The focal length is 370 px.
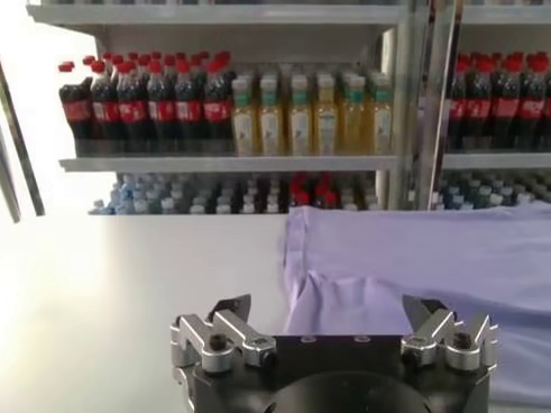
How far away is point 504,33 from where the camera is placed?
114.7 centimetres

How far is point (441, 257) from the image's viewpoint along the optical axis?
36.9 cm

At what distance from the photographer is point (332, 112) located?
95.0 centimetres

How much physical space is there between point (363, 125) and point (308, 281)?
0.720 metres

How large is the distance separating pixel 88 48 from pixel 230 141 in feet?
2.184

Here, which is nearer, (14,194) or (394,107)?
(394,107)

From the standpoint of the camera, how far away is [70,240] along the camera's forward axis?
1.414ft

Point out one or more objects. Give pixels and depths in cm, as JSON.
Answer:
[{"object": "shirt", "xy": [485, 282], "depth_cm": 32.7}]

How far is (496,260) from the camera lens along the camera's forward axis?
35.8 cm

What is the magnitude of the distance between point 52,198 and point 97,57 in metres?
0.508

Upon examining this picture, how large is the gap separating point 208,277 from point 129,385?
123 millimetres

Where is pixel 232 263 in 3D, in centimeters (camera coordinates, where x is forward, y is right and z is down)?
(37.5, -4.2, 5.7)

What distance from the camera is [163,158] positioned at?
3.233 feet

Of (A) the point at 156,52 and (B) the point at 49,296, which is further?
(A) the point at 156,52

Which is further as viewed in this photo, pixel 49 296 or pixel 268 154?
pixel 268 154

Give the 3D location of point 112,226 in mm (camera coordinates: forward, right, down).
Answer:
(462, -195, 24)

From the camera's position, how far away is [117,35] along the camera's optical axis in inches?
48.66

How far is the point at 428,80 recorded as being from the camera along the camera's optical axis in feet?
2.630
